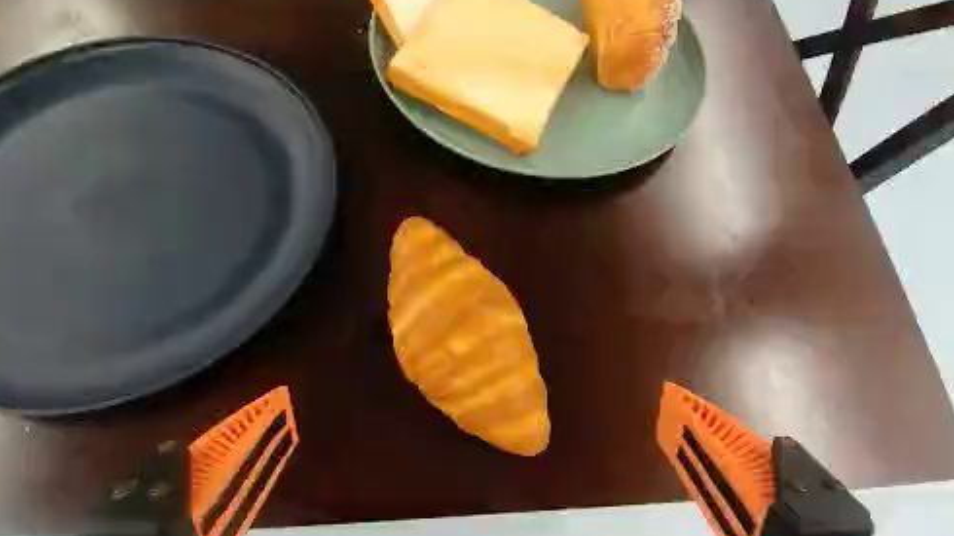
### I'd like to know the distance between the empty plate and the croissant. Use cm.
Roughly 22.8 cm

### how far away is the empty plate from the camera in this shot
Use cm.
Roughly 26.7 cm

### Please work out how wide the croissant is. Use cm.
Roughly 6.6 cm

